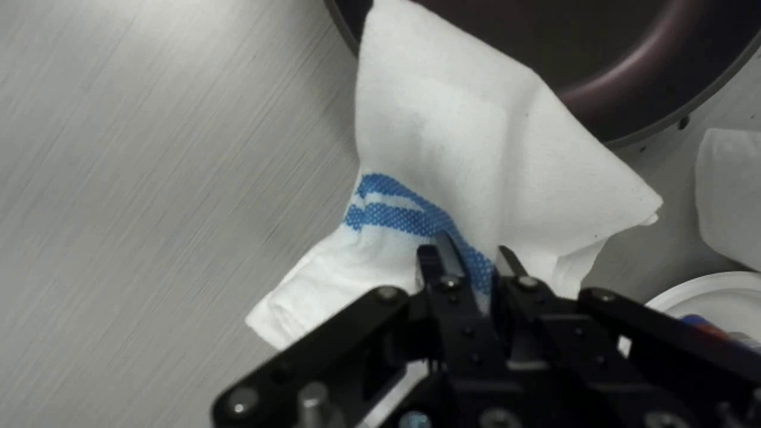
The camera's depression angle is 73°.
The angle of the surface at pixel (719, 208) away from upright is 2°.
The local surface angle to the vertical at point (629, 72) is 51°.
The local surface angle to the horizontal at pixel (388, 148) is 39°.
